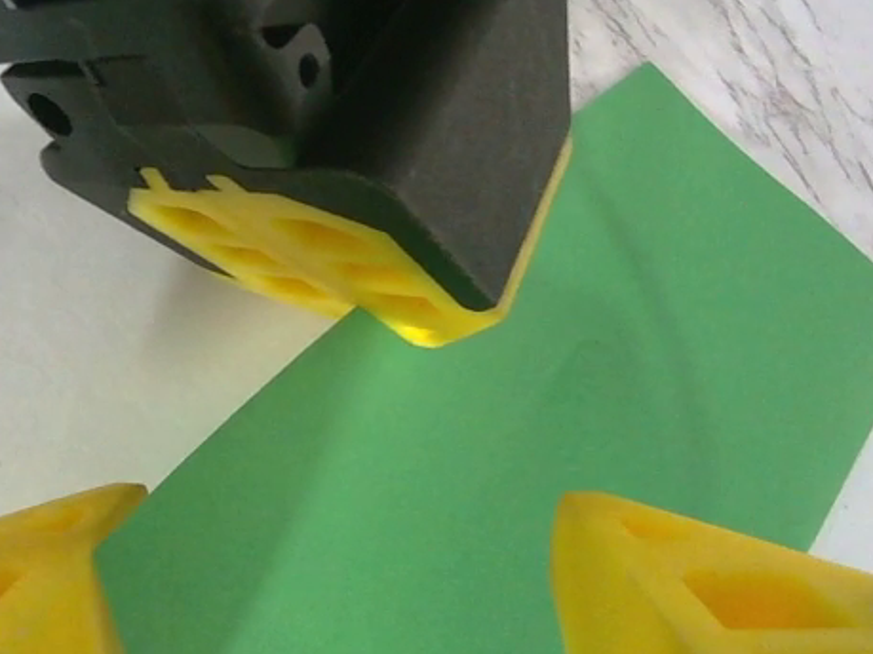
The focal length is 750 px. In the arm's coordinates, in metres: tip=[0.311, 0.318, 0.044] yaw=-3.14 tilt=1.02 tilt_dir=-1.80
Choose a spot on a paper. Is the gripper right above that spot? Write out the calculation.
Paper: at (697, 356)
Where the gripper would land: (289, 560)
Offset right in the image ~ 0.091 m
Offset up in the image ~ 0.047 m
Image right, in the arm's axes = (cos(yaw), sin(yaw)) = (cos(-3.14), sin(-3.14)) = (-1.000, -0.002)
Image up, in the arm's axes = (-sin(yaw), cos(yaw)) = (0.002, -1.000)
Move = offset right * image right + offset up * image up = 0.091 * (-1.000, -0.002) + 0.047 * (0.002, -1.000) = (-0.091, -0.047) m
Target = tip + move = (0.311, 0.318) + (-0.091, -0.047) = (0.220, 0.271) m
Length of the move = sqrt((-0.091)**2 + (-0.047)**2) = 0.102 m
Lined up (within 0.02 m)? 0.102 >= 0.02, so no
